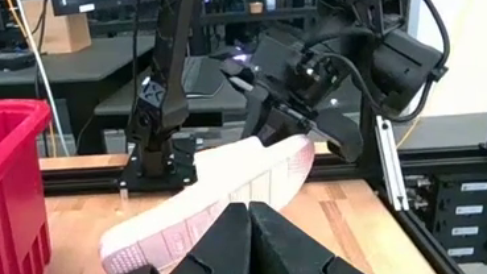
(1) Left/right offset of the pale pink slide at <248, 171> with respect to the end effector? (Unit: mm) A rough figure will do. Number only. Use signs: + is right.
Solution: 31
(2) At what distance from the camera does the pale pink slide appear? (Unit: mm) A rough figure will do. Number only.
Solution: 433
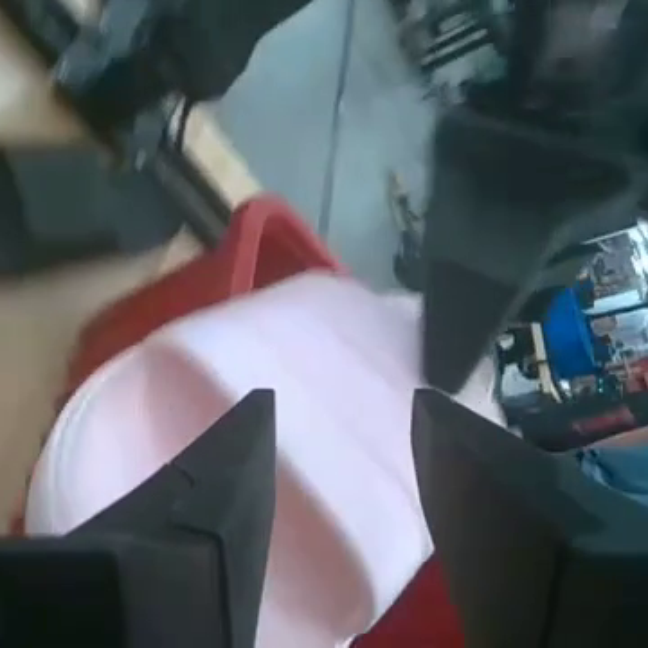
(3) Left/right offset of the black slide at <27, 207> with respect to the end effector? (Unit: mm) A rough figure will do. Number only. Use signs: + is right.
Solution: -192
(4) At what distance from the camera does the black slide at <27, 207> appear? (Unit: mm) A rough figure will do. Number only.
Solution: 421
